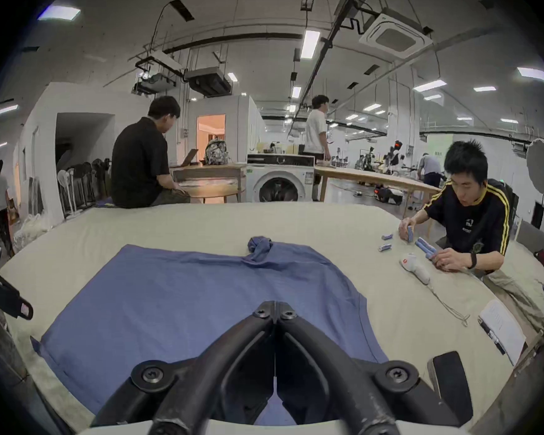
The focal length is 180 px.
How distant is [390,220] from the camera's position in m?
0.829

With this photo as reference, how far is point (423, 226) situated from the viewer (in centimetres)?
231.4

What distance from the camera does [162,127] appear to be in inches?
36.85

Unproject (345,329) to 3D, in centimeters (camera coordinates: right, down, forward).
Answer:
(12.9, 19.5, 25.2)

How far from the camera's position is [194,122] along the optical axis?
18.784 feet

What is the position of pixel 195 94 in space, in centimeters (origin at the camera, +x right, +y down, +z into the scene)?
(-292.8, -475.0, 535.1)

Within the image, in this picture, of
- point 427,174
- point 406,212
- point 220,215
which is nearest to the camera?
point 220,215

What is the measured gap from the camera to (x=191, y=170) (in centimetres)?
155.3

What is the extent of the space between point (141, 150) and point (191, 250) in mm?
786

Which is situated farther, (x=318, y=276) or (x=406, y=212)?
(x=406, y=212)

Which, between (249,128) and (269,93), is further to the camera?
(269,93)

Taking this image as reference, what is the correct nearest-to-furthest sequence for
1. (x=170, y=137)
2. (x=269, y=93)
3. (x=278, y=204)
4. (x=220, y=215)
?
(x=220, y=215)
(x=278, y=204)
(x=170, y=137)
(x=269, y=93)

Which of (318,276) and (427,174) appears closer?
(318,276)

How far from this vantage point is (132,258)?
42.1 cm

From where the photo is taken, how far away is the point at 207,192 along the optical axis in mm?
1808

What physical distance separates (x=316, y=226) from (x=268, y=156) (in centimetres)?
95.3

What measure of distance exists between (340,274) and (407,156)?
692.6 centimetres

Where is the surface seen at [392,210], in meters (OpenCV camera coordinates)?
(2.585, -0.170, 3.222)

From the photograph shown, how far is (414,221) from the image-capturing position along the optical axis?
24.03 inches

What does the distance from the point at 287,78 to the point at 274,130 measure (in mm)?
2623

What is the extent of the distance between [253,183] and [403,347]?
149.7cm

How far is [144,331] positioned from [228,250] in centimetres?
32.6

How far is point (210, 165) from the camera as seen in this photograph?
5.506ft
